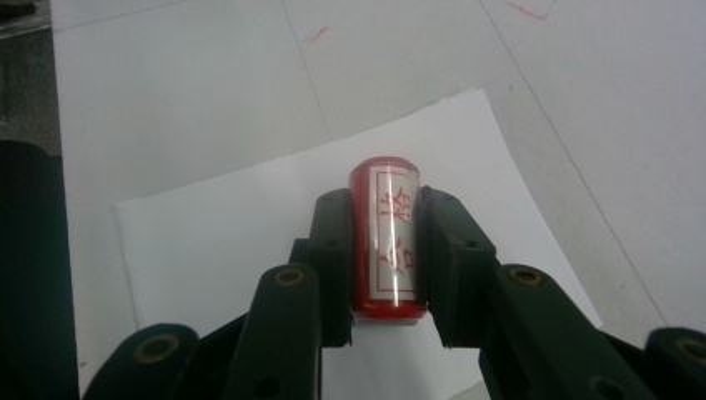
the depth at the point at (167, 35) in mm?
167 mm.
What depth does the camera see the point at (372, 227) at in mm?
91 mm.
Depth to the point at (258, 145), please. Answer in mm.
150 mm.
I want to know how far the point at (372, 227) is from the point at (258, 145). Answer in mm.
79 mm.
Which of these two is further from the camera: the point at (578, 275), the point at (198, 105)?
The point at (198, 105).
